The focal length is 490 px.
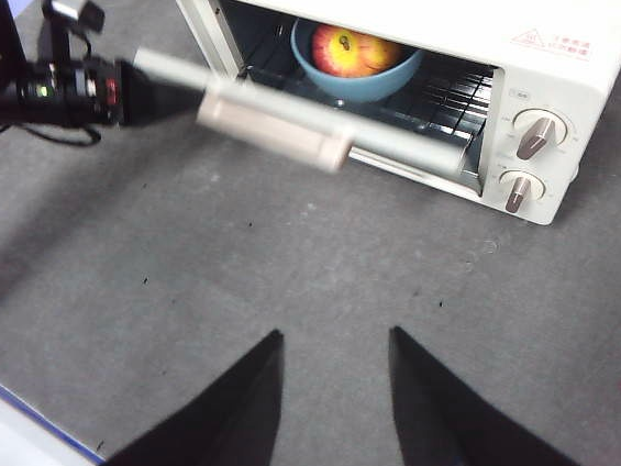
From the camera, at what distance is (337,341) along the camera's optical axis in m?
0.45

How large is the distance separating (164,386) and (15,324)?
185mm

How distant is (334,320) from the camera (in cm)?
46.5

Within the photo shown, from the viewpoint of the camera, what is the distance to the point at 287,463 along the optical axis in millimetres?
415

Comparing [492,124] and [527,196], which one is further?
[527,196]

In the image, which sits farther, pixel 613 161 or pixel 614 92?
pixel 614 92

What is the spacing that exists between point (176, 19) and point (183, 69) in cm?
31.7

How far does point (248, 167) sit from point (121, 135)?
18.2 centimetres

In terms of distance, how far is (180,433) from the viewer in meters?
0.08

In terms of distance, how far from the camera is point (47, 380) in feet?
1.61

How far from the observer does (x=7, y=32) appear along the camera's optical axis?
1.235 ft

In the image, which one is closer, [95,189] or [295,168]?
[295,168]

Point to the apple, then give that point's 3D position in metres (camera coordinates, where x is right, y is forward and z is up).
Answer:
(352, 52), at (0.036, 0.418, 0.154)

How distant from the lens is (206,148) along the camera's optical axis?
594mm

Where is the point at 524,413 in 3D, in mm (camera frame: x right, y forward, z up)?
(173, 398, -147)

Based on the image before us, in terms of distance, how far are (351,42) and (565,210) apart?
0.26 m

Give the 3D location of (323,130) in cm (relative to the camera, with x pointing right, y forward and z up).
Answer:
(1.1, 39.6, 8.3)

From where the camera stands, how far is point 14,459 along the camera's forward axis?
0.46 meters
